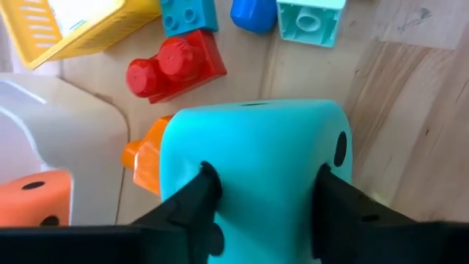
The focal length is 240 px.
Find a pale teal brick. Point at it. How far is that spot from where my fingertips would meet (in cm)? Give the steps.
Where the fingertips would meet: pixel (258, 175), depth ≈ 11.0 cm
Pale teal brick: pixel (311, 20), depth ≈ 12.3 cm
Ahead = object depth - fingertip depth = 12.3 - 11.0 = 1.3 cm
Right of the fingertips ≈ 2.9 cm
Down from the fingertips ≈ -7.8 cm
Straight-line distance = √(ahead² + right² + down²) = √(1.3² + 2.9² + (-7.8)²) = 8.4 cm
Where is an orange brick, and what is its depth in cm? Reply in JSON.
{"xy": [143, 158], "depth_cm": 18.3}
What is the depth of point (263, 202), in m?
0.085
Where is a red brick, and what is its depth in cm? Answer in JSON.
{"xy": [176, 66], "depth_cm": 14.5}
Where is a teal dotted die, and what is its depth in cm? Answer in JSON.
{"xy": [252, 147], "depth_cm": 8.6}
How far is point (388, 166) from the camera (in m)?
0.147
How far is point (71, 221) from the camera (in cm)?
19.8
